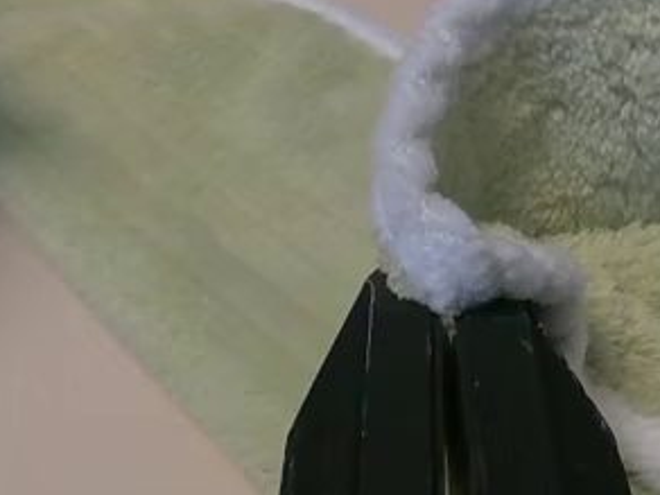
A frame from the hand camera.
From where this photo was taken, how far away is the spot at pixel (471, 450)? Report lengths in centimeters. 8.6 centimeters.
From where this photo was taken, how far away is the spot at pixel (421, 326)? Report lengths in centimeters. 10.4 centimeters.
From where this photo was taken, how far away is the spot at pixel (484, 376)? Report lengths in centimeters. 9.5 centimeters.
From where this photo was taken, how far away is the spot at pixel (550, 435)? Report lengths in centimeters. 8.7 centimeters.
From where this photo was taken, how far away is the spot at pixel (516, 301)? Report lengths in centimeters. 10.9 centimeters.
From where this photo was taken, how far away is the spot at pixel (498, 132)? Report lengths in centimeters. 13.1 centimeters.
